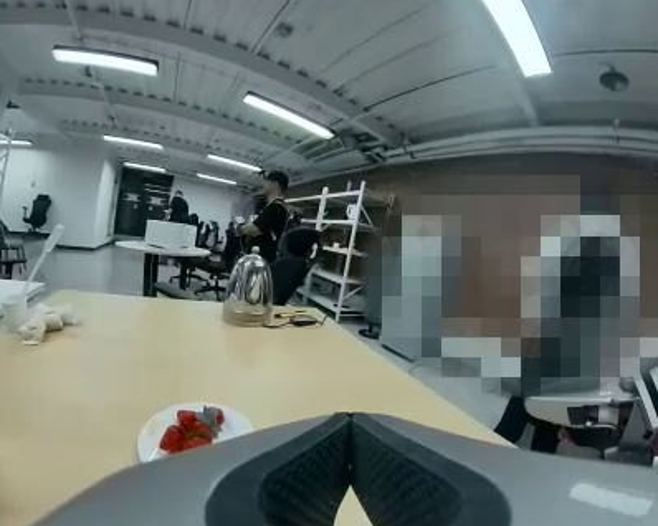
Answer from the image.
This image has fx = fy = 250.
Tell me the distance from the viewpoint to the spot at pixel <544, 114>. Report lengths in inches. Looking through the camera, the spot at pixel <544, 114> is about 76.5 inches away.
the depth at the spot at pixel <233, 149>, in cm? The spot at pixel <233, 149> is at a depth of 502.8 centimetres.
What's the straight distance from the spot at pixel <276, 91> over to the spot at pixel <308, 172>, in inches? The direct distance between the spot at pixel <276, 91> and the spot at pixel <308, 172> works out to 100.7 inches.
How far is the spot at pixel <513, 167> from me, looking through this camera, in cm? The depth of the spot at pixel <513, 167> is 233.3 centimetres.
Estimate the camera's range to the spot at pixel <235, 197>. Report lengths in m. In camera coordinates, the spot at pixel <235, 197> has a depth of 5.076 metres.
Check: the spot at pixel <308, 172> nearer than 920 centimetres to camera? yep
